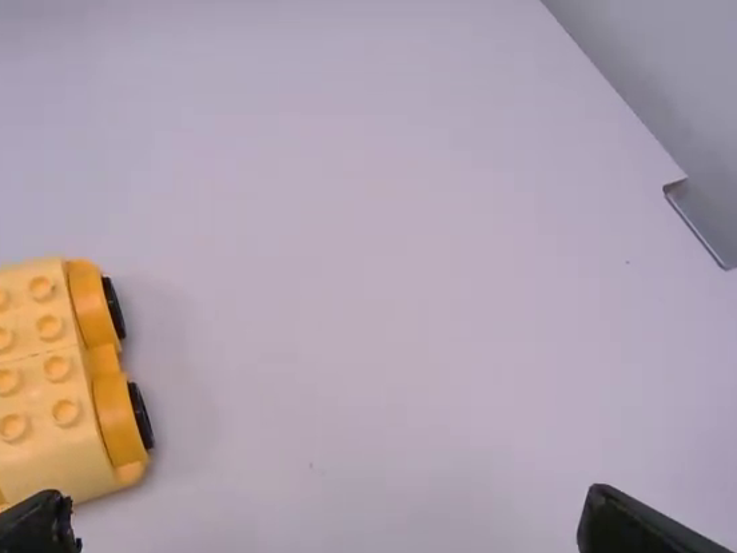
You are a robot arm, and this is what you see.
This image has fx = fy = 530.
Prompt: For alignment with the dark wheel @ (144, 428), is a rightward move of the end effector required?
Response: no

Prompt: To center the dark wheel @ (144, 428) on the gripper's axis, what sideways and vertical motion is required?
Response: The gripper should go 6.6 centimetres left and 4.3 centimetres down.

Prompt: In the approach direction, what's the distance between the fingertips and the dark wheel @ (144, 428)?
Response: 8.4 centimetres along the approach axis.

